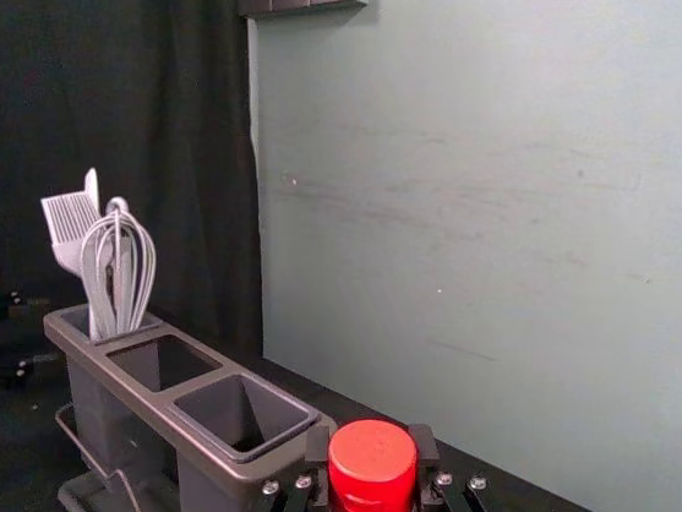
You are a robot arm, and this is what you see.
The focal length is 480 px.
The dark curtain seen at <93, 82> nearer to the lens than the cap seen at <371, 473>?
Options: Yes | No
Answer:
No
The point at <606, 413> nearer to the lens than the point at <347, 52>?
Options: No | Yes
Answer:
Yes
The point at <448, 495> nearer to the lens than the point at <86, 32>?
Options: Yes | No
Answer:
Yes
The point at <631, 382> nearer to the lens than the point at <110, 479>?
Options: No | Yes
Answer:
No
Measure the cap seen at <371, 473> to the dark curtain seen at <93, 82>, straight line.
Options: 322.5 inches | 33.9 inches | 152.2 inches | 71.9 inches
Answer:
33.9 inches
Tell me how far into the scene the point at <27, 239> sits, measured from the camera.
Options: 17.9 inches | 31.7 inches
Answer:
31.7 inches
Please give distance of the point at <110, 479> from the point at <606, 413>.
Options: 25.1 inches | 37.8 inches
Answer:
25.1 inches
